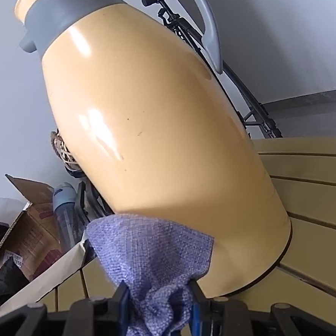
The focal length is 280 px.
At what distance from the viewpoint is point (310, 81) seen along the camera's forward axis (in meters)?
2.075

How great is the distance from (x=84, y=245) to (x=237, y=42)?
239.1 centimetres

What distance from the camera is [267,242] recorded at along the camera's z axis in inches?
8.68

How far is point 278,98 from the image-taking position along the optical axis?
8.065 ft

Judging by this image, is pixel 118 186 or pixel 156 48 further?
pixel 118 186

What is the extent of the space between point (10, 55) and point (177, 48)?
1035mm

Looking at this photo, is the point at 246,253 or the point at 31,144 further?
the point at 31,144

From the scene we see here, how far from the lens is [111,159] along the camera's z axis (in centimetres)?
20.2

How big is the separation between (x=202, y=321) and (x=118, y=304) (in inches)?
1.25

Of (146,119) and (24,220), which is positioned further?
(24,220)

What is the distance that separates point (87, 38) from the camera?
18.5cm

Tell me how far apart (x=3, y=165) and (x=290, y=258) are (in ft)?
3.337

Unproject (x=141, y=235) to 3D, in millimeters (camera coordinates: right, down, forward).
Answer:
(-13, 33, 135)

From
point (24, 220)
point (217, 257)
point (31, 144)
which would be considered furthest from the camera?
point (31, 144)

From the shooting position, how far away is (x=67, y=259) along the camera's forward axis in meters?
0.509

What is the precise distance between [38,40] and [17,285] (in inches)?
19.63

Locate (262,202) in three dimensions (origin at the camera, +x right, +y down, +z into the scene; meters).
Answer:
(0.079, 0.026, 0.224)

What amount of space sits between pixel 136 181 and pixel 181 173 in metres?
0.033

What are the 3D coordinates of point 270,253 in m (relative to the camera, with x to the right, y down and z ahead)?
(0.088, 0.069, 0.221)

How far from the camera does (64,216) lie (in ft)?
2.046

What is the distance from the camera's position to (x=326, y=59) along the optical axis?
5.980ft

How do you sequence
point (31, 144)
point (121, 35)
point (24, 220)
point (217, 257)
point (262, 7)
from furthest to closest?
point (262, 7) > point (31, 144) > point (24, 220) > point (217, 257) > point (121, 35)

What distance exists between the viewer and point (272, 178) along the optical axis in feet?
1.190
